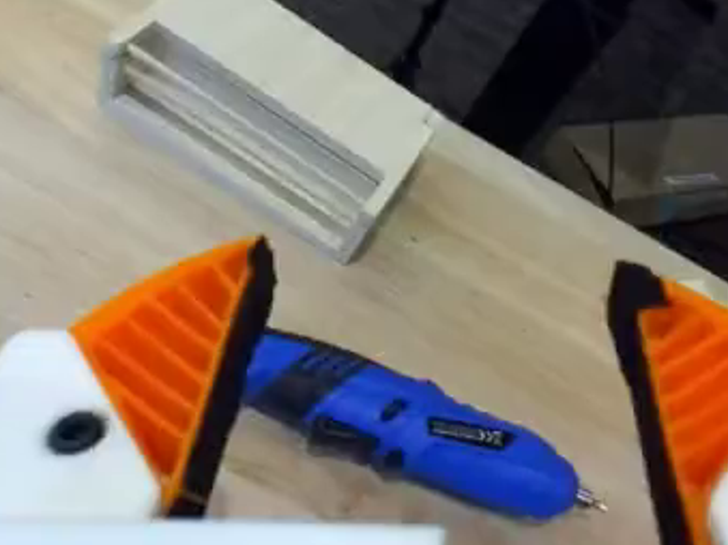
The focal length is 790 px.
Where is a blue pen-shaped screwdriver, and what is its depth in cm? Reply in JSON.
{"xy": [409, 423], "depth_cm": 40.2}
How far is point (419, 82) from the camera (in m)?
1.970
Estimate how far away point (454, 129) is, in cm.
60.1
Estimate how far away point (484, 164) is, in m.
0.592
